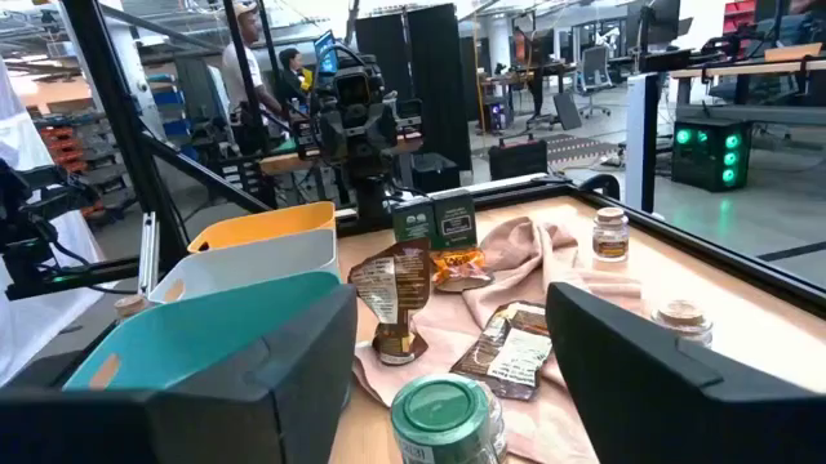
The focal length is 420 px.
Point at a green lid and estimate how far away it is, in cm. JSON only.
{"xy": [440, 404], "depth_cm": 18.6}
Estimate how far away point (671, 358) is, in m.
0.065
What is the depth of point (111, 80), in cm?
62.9
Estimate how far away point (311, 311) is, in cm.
8.7
